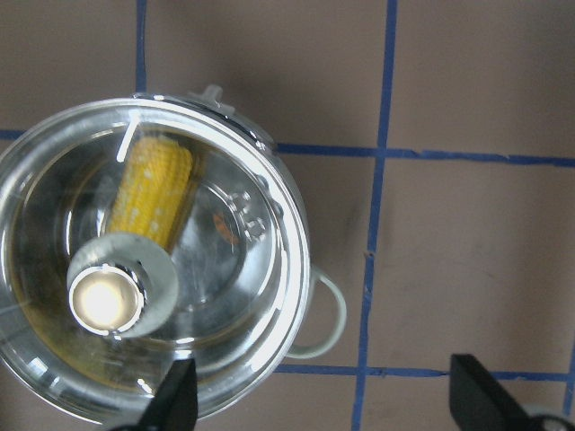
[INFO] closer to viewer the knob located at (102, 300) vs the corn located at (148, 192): the knob
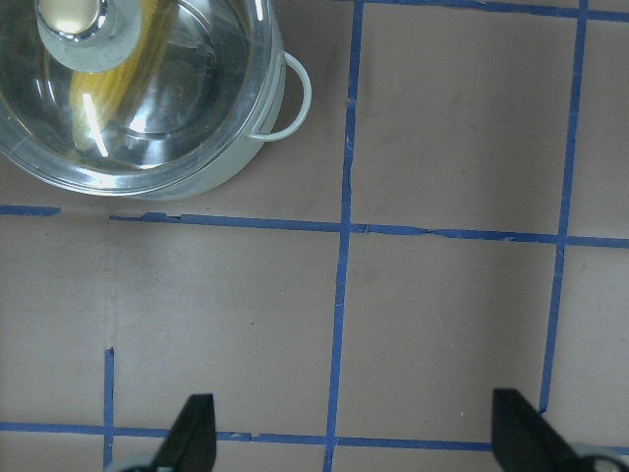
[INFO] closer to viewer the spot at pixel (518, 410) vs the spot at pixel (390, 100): the spot at pixel (518, 410)
